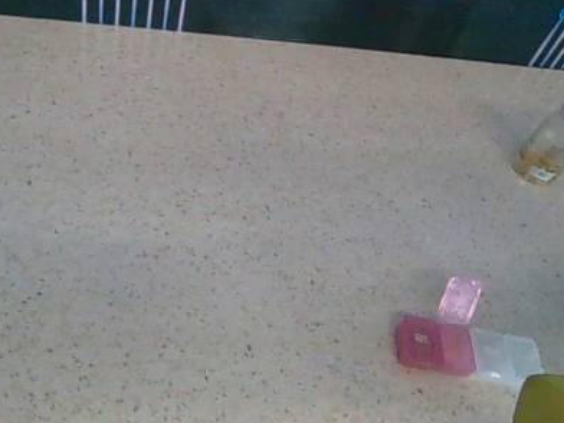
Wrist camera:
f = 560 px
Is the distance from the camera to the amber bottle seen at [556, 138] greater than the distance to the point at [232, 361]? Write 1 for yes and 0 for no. 1
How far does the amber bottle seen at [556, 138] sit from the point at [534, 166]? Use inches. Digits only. 1.5
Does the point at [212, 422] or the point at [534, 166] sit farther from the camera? point at [534, 166]
